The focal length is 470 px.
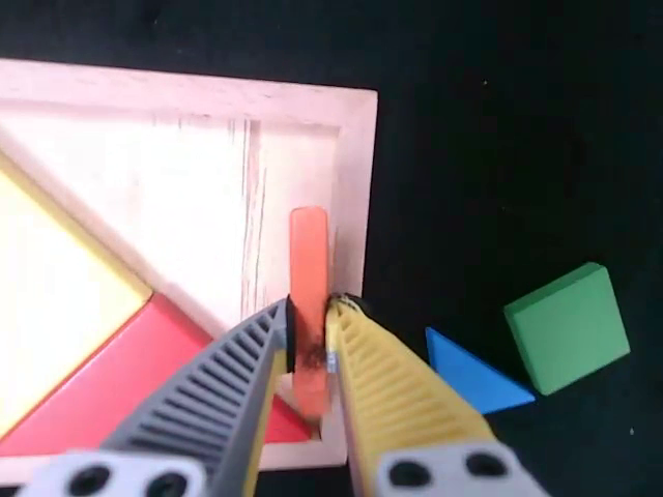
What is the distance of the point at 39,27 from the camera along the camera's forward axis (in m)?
0.12

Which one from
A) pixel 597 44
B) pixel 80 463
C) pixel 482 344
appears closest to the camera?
pixel 80 463

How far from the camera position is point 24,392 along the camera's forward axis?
0.14m

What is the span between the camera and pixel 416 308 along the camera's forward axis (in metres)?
0.15

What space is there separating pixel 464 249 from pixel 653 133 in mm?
68

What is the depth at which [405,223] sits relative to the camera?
0.469 feet

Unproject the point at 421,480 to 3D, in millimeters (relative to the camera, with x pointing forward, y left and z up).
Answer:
(74, -16, -37)

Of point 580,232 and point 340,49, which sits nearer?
point 340,49

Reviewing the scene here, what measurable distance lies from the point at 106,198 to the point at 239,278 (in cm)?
4.2

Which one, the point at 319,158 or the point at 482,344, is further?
the point at 482,344

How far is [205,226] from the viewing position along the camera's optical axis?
13.4 centimetres

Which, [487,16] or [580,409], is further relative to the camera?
[580,409]

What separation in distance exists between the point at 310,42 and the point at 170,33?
0.120 ft

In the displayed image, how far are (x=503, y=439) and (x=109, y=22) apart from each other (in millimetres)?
180

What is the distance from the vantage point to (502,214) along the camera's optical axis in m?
0.15

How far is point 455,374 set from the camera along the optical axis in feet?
0.52

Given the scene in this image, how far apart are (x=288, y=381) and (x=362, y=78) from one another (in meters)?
0.10

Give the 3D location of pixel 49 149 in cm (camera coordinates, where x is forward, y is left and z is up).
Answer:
(12.4, 7.1, 2.4)

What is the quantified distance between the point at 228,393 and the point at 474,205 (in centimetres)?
9.4

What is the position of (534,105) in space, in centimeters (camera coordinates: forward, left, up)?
(13.9, -6.3, 4.1)

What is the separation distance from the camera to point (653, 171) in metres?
0.15

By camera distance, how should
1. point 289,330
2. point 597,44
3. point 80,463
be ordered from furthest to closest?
point 597,44 > point 289,330 > point 80,463

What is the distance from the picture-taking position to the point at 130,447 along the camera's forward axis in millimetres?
78
